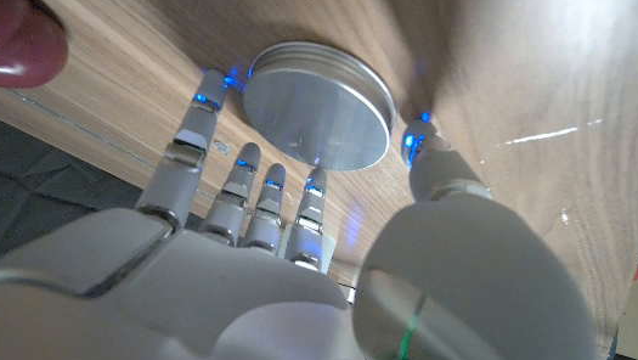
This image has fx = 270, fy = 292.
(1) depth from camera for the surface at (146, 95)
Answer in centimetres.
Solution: Approximately 17 centimetres.
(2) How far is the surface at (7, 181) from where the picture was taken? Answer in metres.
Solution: Somewhere near 0.51 metres.
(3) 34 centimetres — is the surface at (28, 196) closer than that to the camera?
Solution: No.
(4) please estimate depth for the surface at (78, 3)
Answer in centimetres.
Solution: It's 12 centimetres away.
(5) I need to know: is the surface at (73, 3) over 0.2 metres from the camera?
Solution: No.
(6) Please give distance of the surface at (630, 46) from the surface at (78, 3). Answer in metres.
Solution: Somewhere around 0.20 metres.
